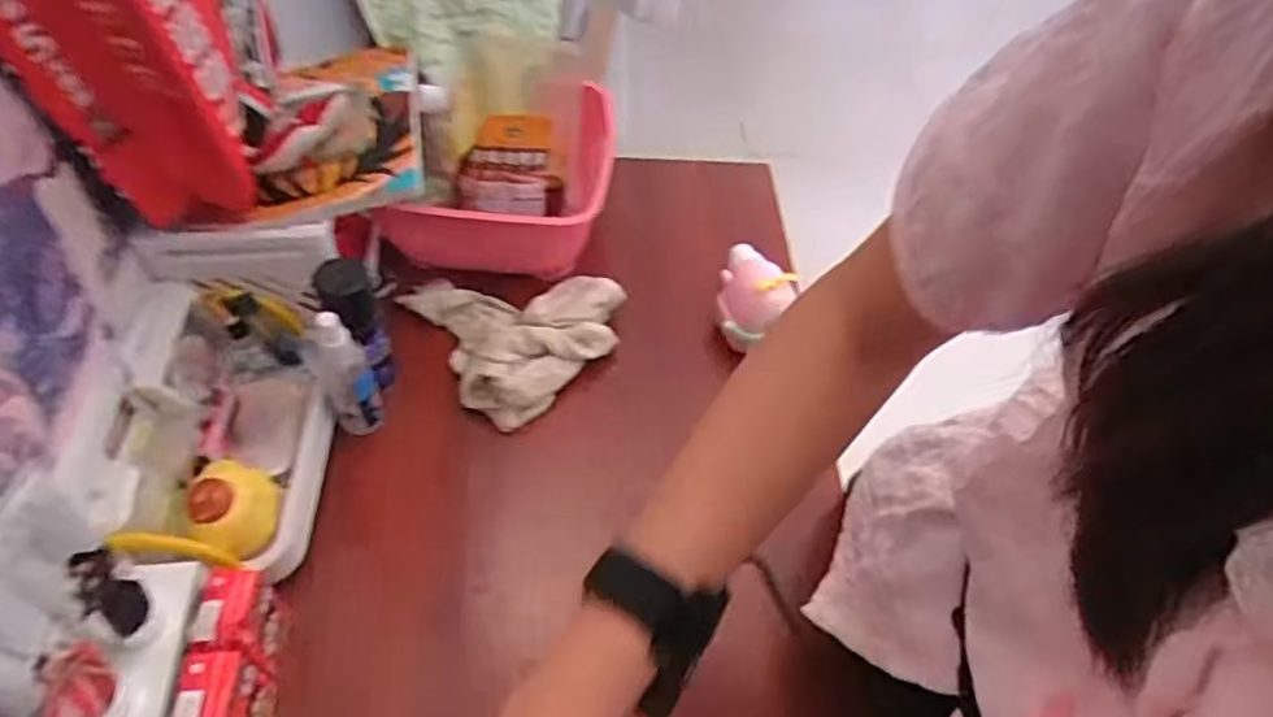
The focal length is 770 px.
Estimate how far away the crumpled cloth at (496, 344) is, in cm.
73.2
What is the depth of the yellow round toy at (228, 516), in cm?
57.1
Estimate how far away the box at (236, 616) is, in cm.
53.4
